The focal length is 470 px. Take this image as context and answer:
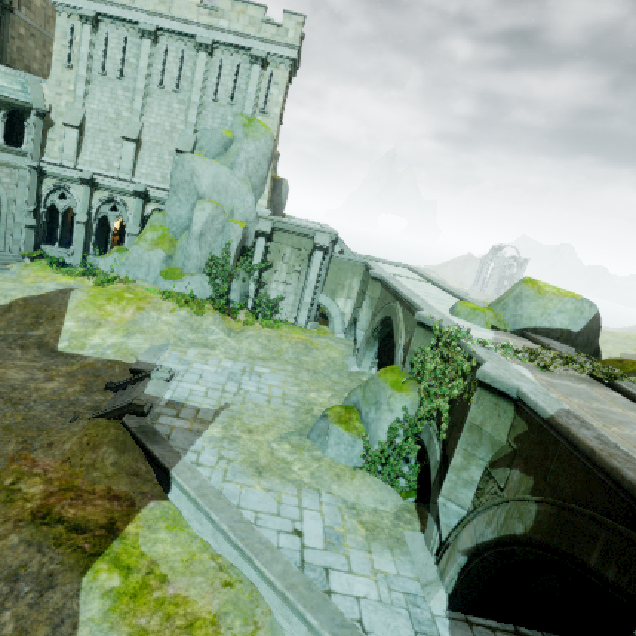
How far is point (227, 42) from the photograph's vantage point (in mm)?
25986

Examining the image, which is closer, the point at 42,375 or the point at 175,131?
the point at 42,375

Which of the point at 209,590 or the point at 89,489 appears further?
the point at 89,489

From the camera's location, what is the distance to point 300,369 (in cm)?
2241

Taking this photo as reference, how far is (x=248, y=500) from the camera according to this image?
1195cm

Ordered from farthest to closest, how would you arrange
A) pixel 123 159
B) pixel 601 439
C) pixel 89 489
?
pixel 123 159
pixel 89 489
pixel 601 439

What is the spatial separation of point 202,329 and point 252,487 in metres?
12.3

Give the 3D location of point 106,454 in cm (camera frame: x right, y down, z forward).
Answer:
(-608, 388, 1297)

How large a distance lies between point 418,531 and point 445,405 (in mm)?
3398

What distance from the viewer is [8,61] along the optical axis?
2778 centimetres

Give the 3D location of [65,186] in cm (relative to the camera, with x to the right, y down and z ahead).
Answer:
(-1523, -797, 2717)

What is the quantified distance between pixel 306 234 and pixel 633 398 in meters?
19.7

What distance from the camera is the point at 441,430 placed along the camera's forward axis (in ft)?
42.4

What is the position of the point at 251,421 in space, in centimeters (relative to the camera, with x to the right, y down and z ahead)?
(-234, 354, 1606)

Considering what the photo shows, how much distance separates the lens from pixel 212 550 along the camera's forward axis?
11.0m

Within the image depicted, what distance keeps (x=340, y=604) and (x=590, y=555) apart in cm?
496

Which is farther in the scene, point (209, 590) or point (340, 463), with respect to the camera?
point (340, 463)

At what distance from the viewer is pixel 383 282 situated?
2317 centimetres

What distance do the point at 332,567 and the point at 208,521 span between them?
3.08 meters

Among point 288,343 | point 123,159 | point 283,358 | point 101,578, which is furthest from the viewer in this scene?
point 123,159

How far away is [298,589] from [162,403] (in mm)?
8117

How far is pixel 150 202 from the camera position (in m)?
27.7

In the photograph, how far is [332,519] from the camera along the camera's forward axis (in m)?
12.2
